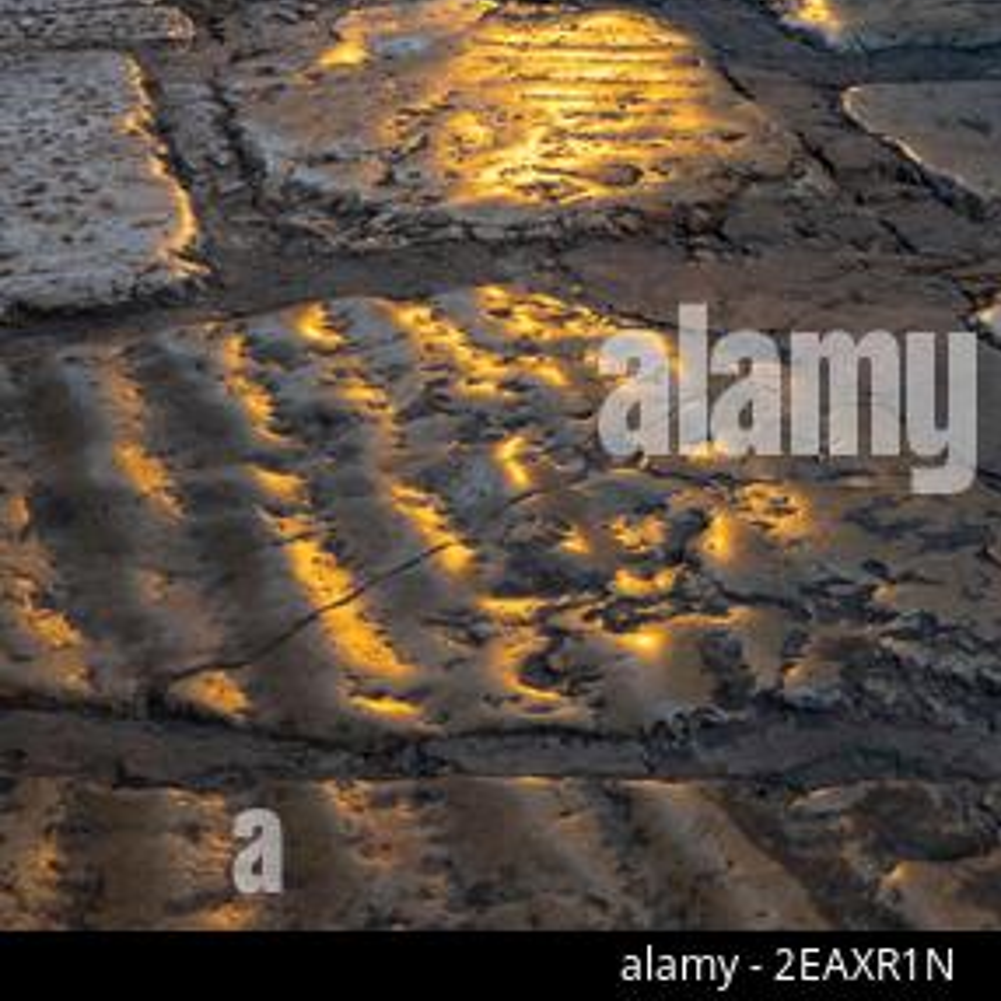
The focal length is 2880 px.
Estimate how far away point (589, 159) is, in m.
2.398
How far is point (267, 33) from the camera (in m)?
2.681
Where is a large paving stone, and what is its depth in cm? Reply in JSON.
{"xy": [495, 117], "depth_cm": 247.1}
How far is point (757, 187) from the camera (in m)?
2.386
